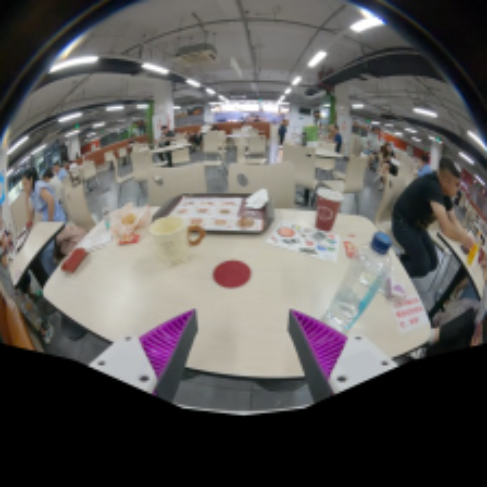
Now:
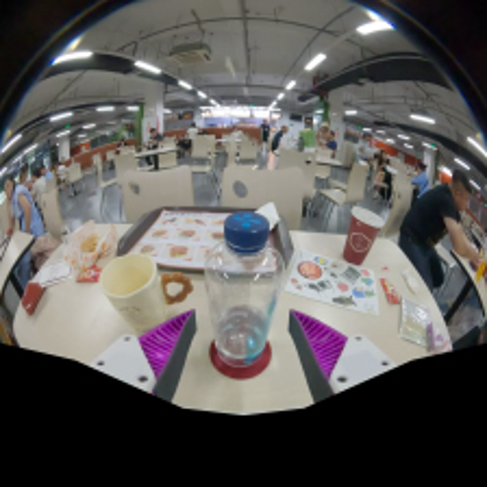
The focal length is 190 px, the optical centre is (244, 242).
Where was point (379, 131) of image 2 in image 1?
[387, 125]
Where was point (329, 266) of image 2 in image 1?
[301, 230]
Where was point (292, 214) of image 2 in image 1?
[285, 198]
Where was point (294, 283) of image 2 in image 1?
[273, 239]
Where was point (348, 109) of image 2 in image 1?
[355, 103]
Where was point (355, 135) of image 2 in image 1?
[364, 129]
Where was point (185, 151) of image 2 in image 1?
[197, 146]
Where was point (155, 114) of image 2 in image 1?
[165, 111]
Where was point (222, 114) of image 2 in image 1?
[232, 109]
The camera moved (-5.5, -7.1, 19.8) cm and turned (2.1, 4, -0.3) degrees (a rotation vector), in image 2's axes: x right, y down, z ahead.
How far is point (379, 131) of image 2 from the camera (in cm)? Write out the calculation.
In image 1: (387, 125)
Lens distortion: too large to triangulate
Estimated depth ≈ 515.8 cm
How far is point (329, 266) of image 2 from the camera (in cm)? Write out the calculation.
In image 1: (301, 230)
Lens distortion: too large to triangulate
Estimated depth ≈ 41.3 cm
